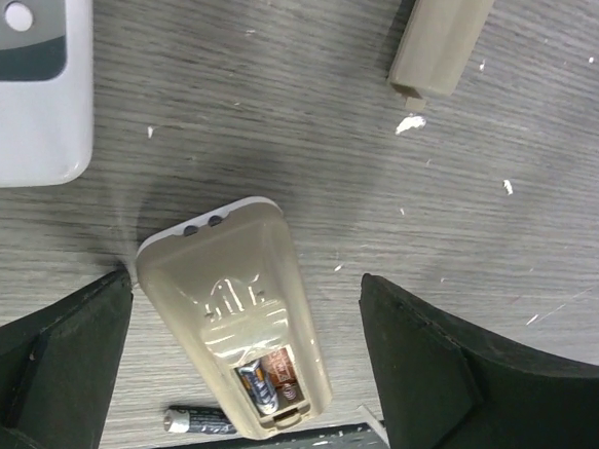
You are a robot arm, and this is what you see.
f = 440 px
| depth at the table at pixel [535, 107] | 17 centimetres. |
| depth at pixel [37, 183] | 10 centimetres. |
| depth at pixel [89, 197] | 12 centimetres. |
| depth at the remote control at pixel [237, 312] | 14 centimetres. |
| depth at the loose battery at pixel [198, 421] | 20 centimetres. |
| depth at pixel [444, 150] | 16 centimetres. |
